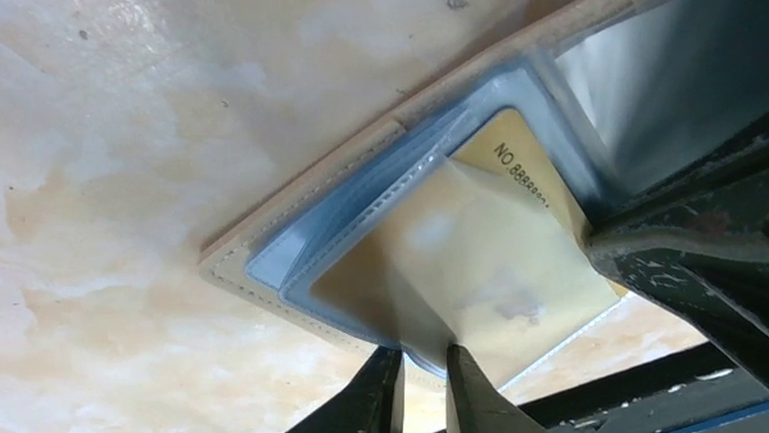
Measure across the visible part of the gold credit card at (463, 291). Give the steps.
Real size ≈ 5.4 cm
Opposite edges: (405, 345), (570, 194)
Size in the image = sqrt((570 - 405)^2 + (345 - 194)^2) = 224 px
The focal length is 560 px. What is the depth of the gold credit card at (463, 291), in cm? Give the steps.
Distance = focal length * real size / size in the image = 560 * 5.4 / 224 = 13.5 cm
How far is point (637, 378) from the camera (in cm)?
24.5
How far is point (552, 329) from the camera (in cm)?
16.2
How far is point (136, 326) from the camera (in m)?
0.144
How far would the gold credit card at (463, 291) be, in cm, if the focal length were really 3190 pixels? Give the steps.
Distance = focal length * real size / size in the image = 3190 * 5.4 / 224 = 76.9 cm
